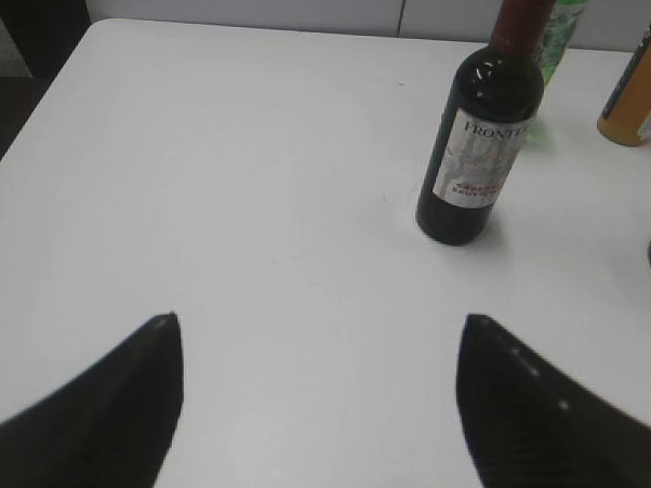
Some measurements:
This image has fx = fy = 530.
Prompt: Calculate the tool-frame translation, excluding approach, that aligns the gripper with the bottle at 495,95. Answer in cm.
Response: 11.6cm to the right, 2.3cm up

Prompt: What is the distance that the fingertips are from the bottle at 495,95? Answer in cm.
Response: 27.6cm

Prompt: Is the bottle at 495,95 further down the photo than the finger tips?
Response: no

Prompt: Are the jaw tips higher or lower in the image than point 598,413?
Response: higher

